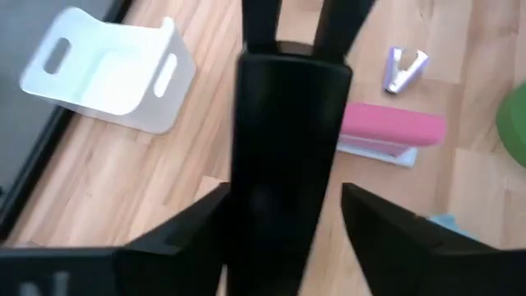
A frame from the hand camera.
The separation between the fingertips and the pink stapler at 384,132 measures 0.164 m.
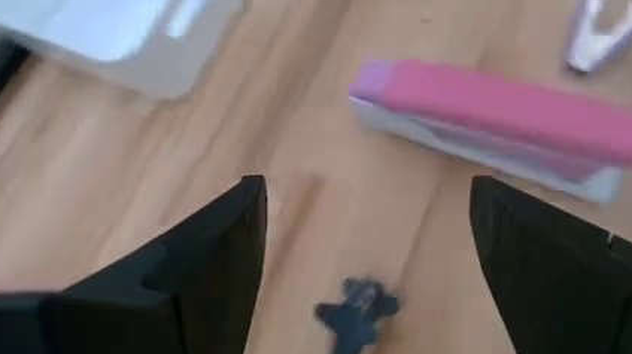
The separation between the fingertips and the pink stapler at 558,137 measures 0.171 m.
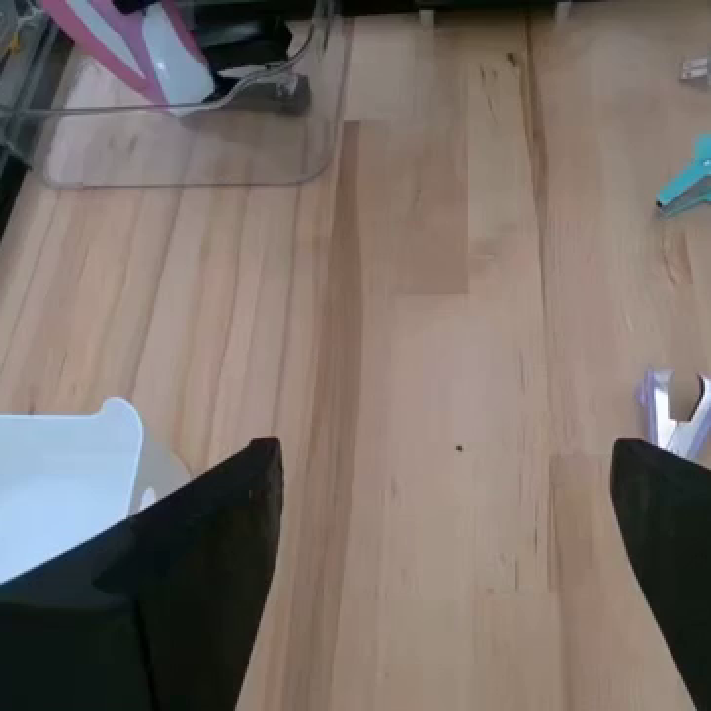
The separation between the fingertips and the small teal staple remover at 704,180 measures 0.363 m.
